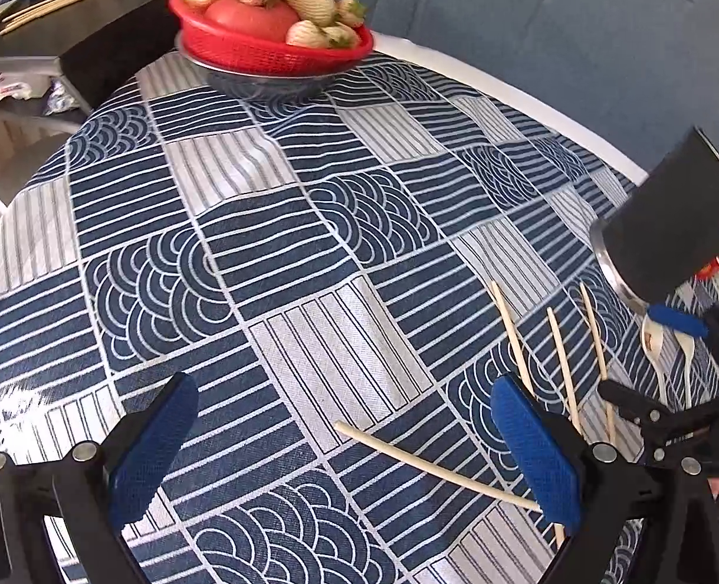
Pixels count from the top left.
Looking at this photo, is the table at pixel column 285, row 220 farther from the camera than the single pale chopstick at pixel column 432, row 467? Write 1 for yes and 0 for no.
1
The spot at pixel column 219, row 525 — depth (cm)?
Approximately 12.5 centimeters.
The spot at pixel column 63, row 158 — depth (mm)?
Its depth is about 184 millimeters.
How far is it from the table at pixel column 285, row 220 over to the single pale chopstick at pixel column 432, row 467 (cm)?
It comes to 15.8 centimeters.
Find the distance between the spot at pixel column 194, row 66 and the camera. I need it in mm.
262 millimeters from the camera.
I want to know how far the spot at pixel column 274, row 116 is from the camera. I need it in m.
Estimated at 0.259 meters.
